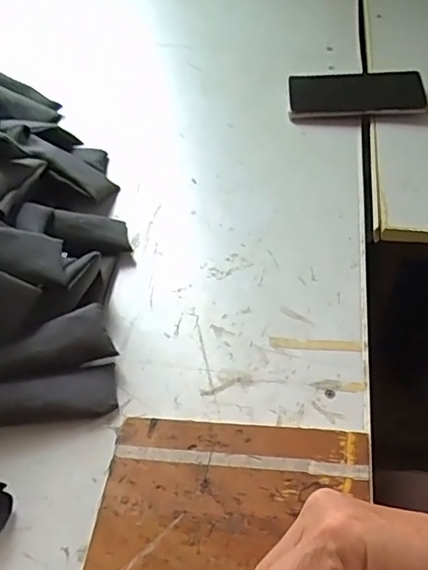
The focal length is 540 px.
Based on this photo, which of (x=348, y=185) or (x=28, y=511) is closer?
(x=28, y=511)

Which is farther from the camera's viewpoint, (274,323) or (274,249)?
(274,249)

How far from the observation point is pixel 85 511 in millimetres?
372

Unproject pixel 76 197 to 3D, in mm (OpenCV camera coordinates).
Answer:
(-121, -78, 548)

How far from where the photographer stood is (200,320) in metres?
0.463

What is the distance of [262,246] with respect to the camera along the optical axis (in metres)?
0.511

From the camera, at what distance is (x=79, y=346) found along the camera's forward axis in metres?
0.424

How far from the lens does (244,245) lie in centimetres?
51.1

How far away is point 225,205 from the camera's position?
1.776 feet

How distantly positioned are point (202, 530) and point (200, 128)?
1.421 ft

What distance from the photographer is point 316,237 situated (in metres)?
0.512

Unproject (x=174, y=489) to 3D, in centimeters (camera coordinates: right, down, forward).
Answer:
(-2.4, 13.9, 36.4)

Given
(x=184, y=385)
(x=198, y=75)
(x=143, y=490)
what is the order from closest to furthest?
(x=143, y=490), (x=184, y=385), (x=198, y=75)

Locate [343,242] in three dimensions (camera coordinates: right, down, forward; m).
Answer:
(0.127, -0.040, 0.506)

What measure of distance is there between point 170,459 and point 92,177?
0.290 meters

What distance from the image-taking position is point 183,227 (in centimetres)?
53.3

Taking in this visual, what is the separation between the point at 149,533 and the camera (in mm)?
348

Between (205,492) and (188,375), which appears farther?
(188,375)

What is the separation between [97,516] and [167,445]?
62mm

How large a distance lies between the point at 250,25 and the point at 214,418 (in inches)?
24.14

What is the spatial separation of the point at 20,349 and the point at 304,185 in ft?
0.998

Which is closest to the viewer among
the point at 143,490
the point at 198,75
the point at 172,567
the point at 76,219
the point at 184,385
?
the point at 172,567

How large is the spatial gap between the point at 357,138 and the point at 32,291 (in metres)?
0.372
